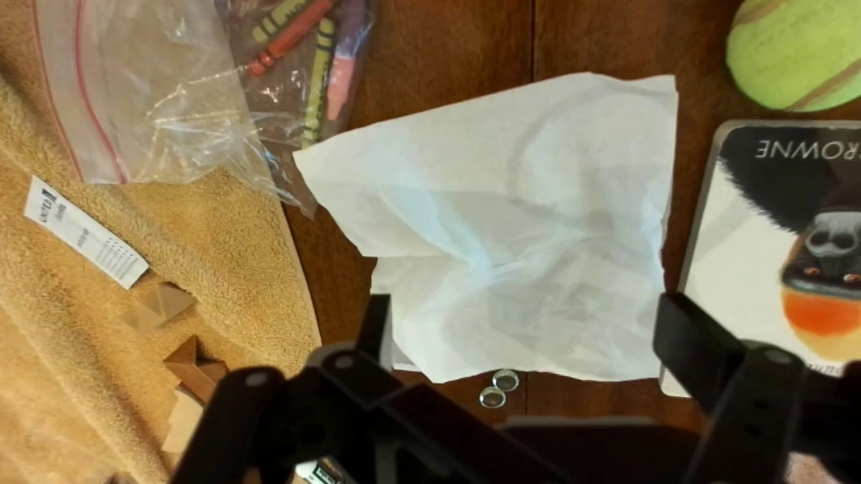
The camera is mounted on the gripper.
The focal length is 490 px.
Question: If a spotlight crossed the photo starting at the left edge, would it light the book before or after lighting the centre?
(a) after (b) before
Answer: (a) after

Question: Imagine a barrier running down the right edge of the frame. Which would be nearer to it sideways, the crayon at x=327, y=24 or the book?
(a) the book (b) the crayon
Answer: (a) the book

Question: If this photo were flipped upside down, would the crayon appear above the book?
(a) yes (b) no
Answer: (b) no

Question: Suppose the image is rotated 180 degrees. Which of the crayon or the book would end up nearer the top edge?
(a) the book (b) the crayon
Answer: (a) the book

